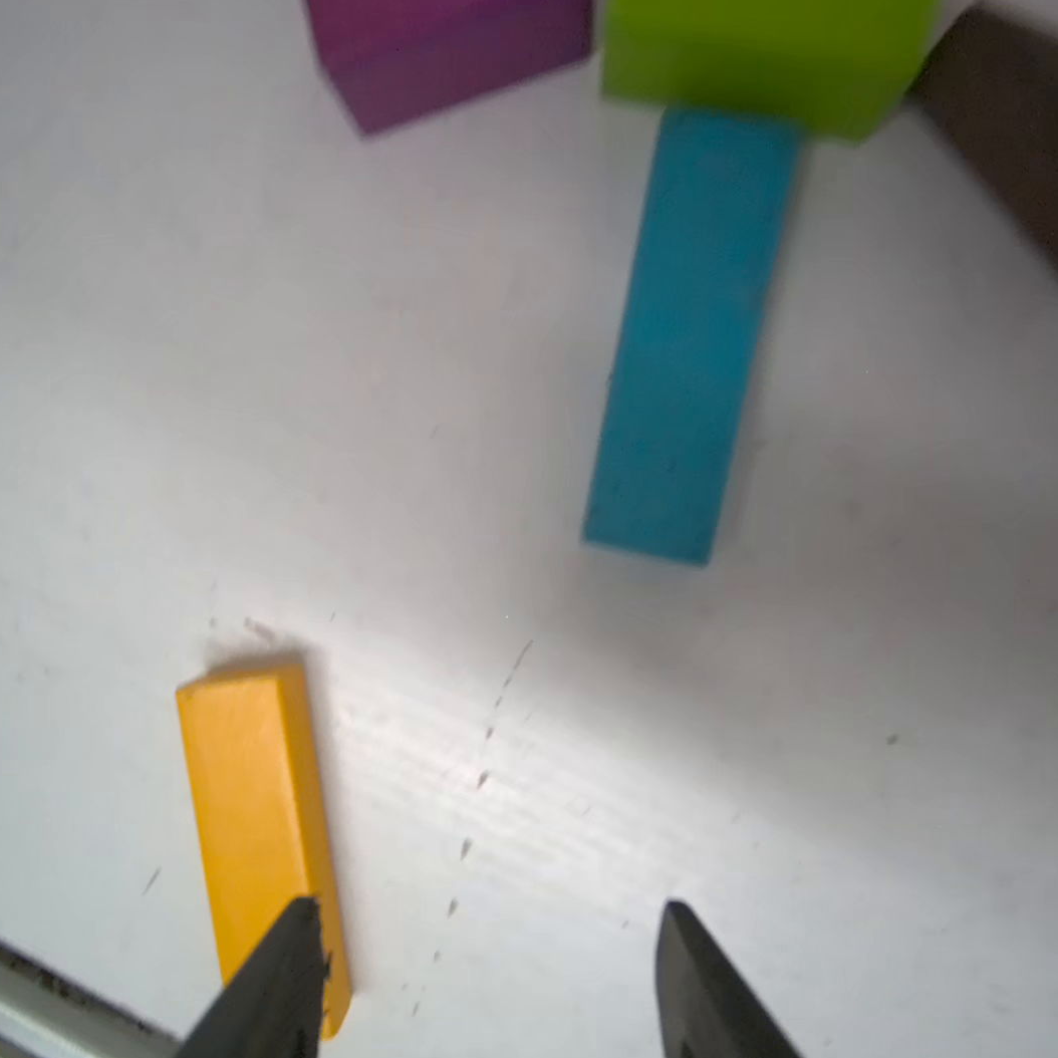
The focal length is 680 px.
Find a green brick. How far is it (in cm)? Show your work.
Pixel: (799, 38)
Edge pixels: (604, 48), (924, 48)
Size in the image = 924 - 604 = 320 px
Physical size ~ 6.1 cm
Distance = focal length * physical size / size in the image = 680 * 6.1 / 320 = 13.0 cm
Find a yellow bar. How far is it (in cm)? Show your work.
Pixel: (243, 712)
Edge pixels: (204, 864), (328, 846)
Size in the image = sqrt((328 - 204)**2 + (864 - 846)**2) = 125 px
Physical size ~ 3.1 cm
Distance = focal length * physical size / size in the image = 680 * 3.1 / 125 = 16.9 cm
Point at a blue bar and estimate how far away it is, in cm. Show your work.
Pixel: (725, 160)
Edge pixels: (625, 318), (754, 346)
Size in the image = sqrt((754 - 625)**2 + (346 - 318)**2) = 132 px
Physical size ~ 2.9 cm
Distance = focal length * physical size / size in the image = 680 * 2.9 / 132 = 14.9 cm
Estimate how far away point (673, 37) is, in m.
0.136
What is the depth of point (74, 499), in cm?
18.8
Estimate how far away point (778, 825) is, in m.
0.168
